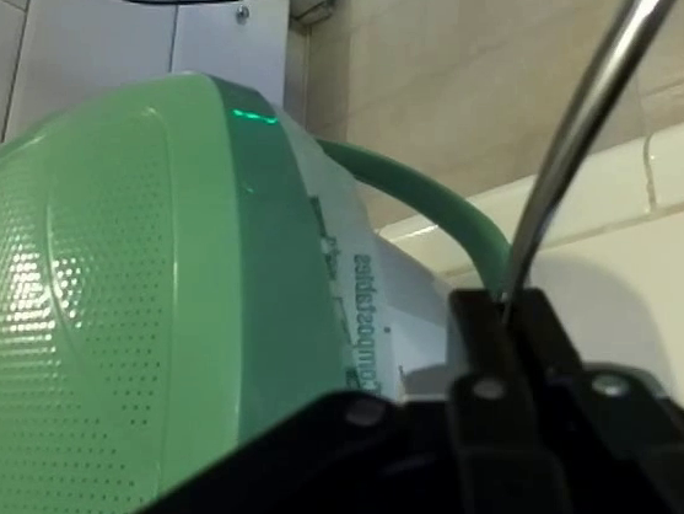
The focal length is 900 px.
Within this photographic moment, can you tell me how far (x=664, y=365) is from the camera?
1.177ft

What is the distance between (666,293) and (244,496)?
299mm

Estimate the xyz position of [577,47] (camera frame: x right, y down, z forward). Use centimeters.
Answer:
(43.4, -38.6, 164.9)

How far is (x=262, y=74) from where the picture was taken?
206.4 centimetres

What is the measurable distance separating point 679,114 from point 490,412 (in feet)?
4.798

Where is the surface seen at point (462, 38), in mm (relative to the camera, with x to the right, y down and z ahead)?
(252, -458, 1878)

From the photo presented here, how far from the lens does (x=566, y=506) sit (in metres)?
0.095

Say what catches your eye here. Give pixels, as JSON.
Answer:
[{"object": "silver spoon", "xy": [631, 38]}]

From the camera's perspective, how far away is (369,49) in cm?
209.4

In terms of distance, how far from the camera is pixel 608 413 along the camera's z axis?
0.122 metres

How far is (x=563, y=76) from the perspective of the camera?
1.656 meters

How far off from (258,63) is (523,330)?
1.971 m

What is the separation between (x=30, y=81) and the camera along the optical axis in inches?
62.75

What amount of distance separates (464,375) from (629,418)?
0.024 metres

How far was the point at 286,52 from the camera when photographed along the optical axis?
7.034ft
